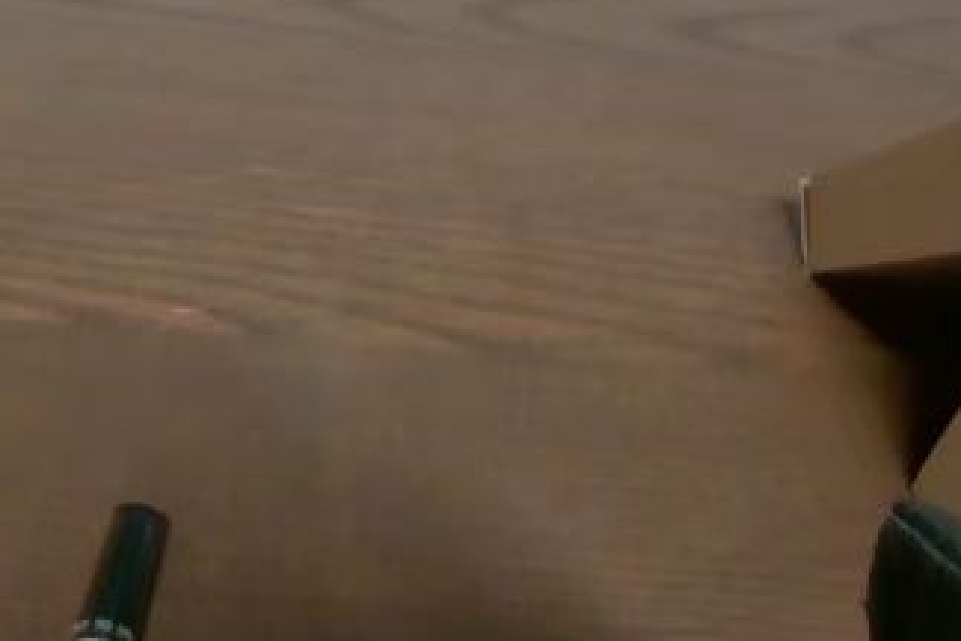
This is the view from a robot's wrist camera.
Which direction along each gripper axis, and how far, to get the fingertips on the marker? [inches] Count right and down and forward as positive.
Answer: (-2.8, +4.8, +3.6)
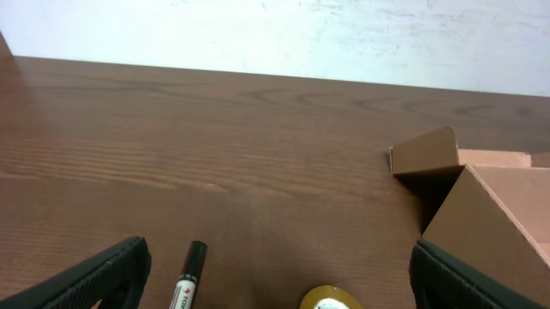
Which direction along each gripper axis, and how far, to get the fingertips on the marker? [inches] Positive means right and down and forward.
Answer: (-2.9, +4.8, +3.3)
